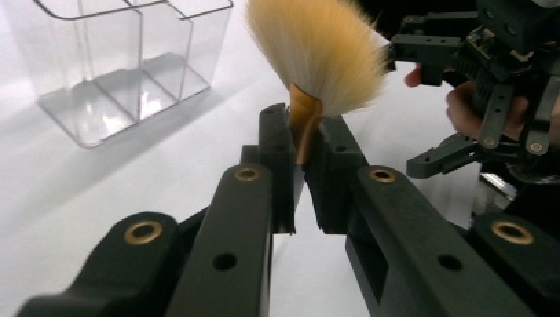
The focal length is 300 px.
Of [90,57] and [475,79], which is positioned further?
[475,79]

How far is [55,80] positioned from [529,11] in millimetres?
271

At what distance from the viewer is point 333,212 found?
0.093 m

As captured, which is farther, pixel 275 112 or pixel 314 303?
pixel 314 303

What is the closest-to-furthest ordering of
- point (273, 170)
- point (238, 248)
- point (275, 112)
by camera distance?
1. point (238, 248)
2. point (273, 170)
3. point (275, 112)

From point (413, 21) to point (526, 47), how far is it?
90 mm

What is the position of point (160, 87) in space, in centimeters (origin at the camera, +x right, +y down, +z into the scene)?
(-9.1, -5.4, 22.6)

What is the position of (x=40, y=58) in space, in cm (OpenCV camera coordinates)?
(-13.6, -5.7, 16.8)

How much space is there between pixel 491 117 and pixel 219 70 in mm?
241

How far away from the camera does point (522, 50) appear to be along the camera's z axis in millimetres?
179

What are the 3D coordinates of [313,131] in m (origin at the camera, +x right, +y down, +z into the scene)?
(0.011, -0.009, 0.101)

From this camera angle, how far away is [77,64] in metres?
0.155

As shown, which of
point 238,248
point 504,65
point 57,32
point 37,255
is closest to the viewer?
point 238,248

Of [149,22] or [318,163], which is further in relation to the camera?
[149,22]

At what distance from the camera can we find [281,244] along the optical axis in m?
0.221

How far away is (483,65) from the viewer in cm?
20.4

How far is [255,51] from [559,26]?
0.270 metres

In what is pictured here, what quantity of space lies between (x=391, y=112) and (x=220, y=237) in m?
0.368

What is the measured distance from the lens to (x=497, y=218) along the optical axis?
66 mm

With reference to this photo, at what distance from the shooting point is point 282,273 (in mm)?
208

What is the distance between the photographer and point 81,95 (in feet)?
0.568

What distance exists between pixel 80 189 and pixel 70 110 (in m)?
0.050

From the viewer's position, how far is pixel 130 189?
205 millimetres
